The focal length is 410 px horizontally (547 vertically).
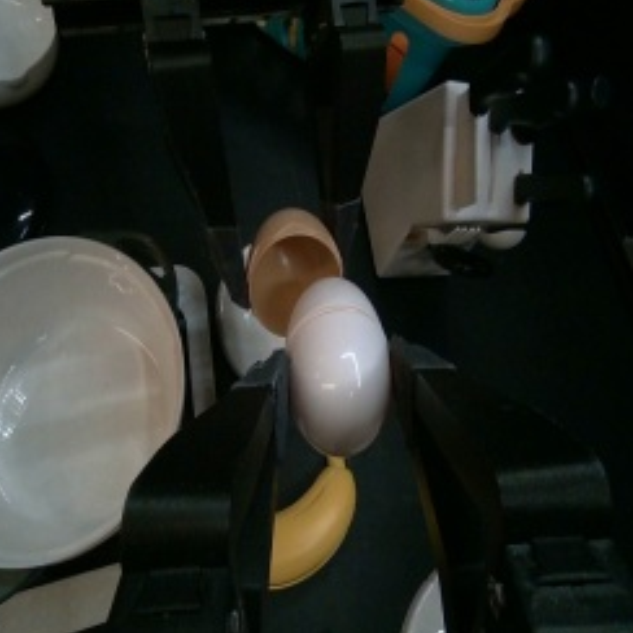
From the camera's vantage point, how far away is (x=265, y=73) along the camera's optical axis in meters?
0.389

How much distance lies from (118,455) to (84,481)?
0.062 ft

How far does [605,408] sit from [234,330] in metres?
0.318

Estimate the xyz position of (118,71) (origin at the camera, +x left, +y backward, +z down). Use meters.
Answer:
(0.169, -0.345, -0.157)

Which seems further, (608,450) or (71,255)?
(608,450)

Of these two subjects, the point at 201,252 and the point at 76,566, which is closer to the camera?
the point at 76,566

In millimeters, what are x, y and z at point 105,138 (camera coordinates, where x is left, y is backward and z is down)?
(165, -317, -104)

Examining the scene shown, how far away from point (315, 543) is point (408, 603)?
71 mm

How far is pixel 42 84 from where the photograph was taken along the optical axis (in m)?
0.307

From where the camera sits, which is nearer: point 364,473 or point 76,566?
point 76,566

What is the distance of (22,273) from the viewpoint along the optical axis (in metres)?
0.206

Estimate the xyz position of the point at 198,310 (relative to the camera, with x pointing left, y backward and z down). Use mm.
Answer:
(81, -279, -3)

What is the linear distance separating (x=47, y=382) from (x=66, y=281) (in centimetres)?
4.8

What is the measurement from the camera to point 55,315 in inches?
8.95

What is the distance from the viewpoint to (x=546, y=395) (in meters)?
0.336

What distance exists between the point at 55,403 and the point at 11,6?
8.81 inches

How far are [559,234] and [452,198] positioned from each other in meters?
0.246

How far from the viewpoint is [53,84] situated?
1.054ft

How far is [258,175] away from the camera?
34.2 centimetres

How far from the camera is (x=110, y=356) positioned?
0.789ft

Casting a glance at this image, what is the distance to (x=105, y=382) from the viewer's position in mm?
240
